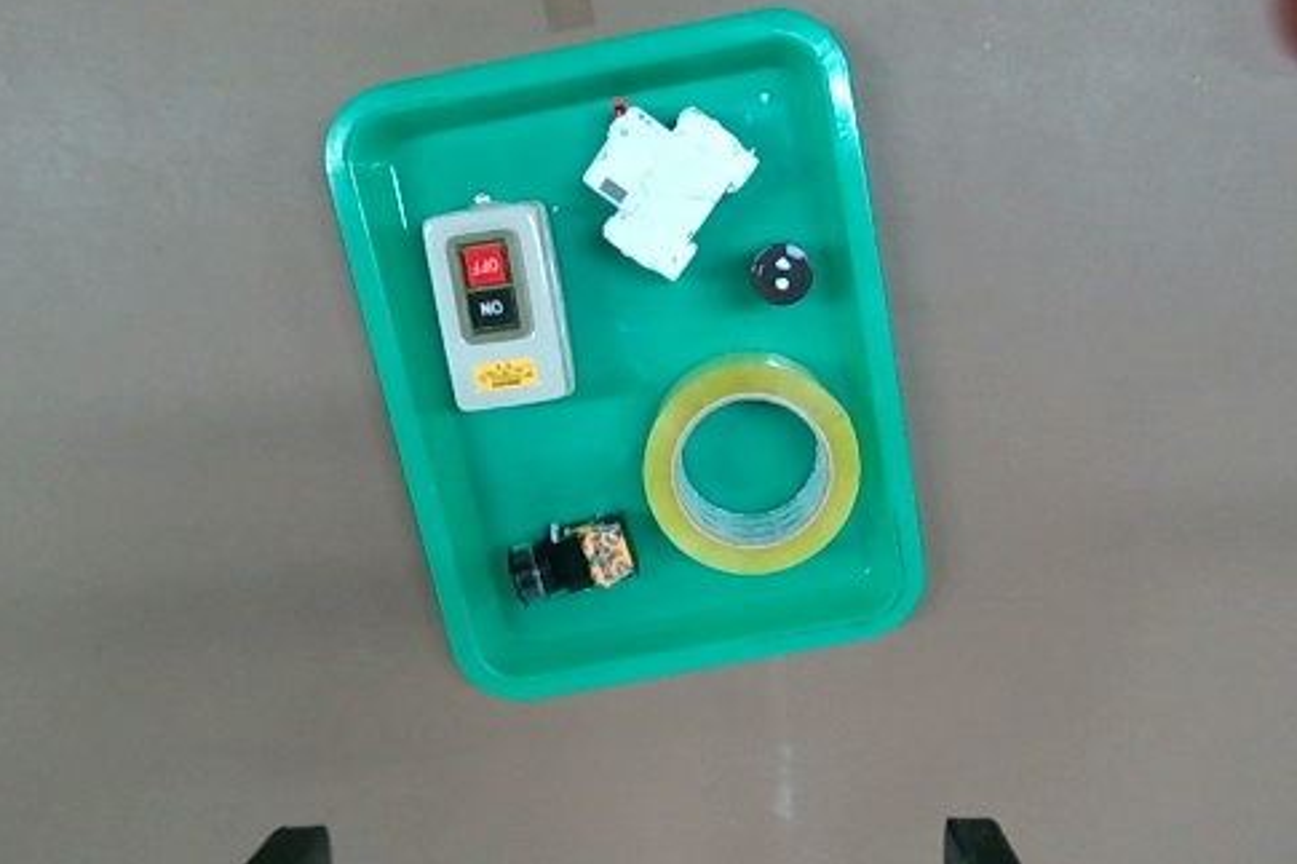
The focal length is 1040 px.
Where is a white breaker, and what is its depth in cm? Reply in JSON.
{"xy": [656, 172], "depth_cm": 50.9}
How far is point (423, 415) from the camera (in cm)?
54.5
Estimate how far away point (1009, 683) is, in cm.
61.2
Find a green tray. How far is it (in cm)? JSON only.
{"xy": [514, 129], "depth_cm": 53.6}
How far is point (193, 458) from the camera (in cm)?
57.3
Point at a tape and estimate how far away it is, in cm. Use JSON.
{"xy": [750, 544], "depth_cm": 54.5}
